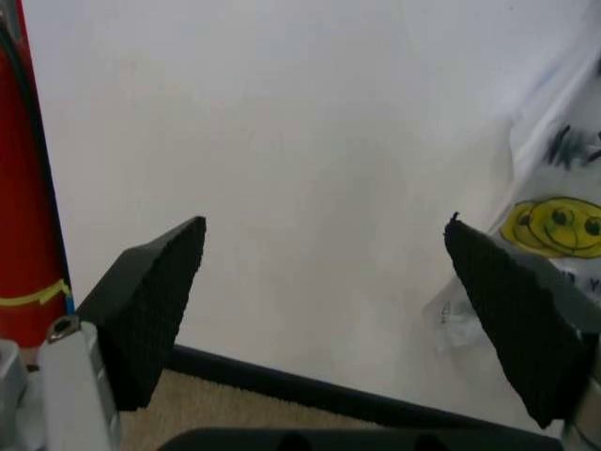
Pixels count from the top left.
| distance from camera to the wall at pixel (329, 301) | 52.9 centimeters |
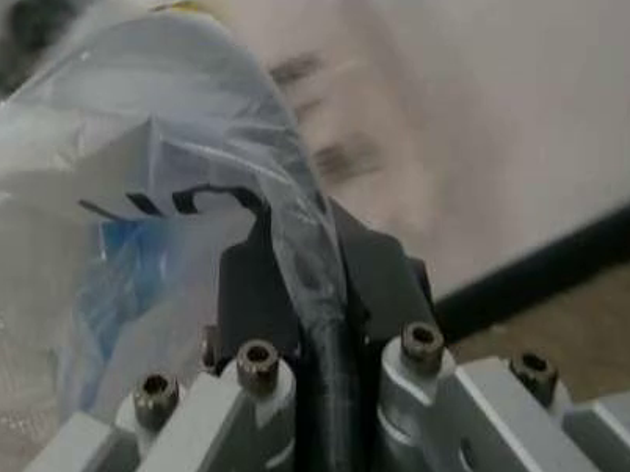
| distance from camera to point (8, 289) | 18.9 centimeters |
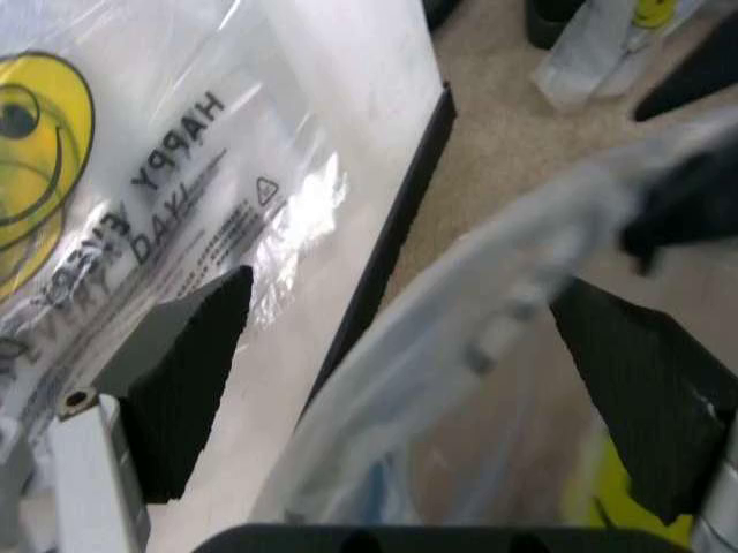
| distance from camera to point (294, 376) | 42.7 centimeters |
